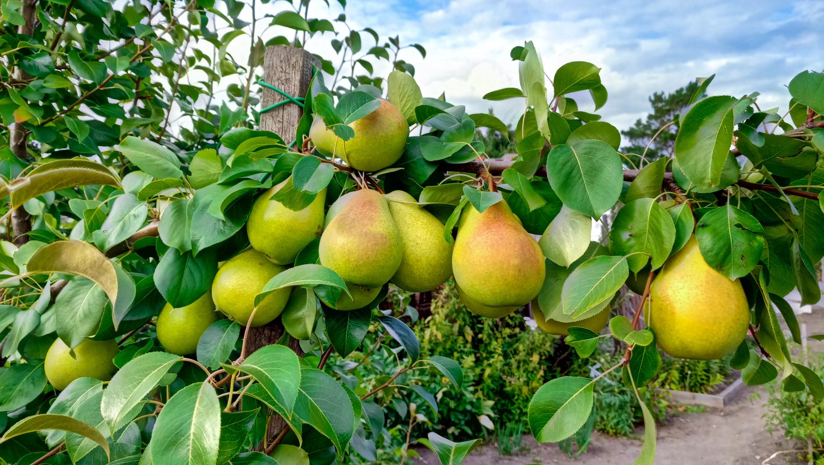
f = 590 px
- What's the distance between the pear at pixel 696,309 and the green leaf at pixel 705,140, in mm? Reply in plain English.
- Going straight from the pear at pixel 696,309 to the green leaf at pixel 705,140 covers 127 mm.
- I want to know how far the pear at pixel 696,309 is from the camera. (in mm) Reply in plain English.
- The distance between the camera and the pear at pixel 696,309 comes out to 450 mm.
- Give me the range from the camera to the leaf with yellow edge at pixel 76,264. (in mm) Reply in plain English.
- Seen from the camera, the leaf with yellow edge at pixel 76,264 lies at a depth of 459 mm.
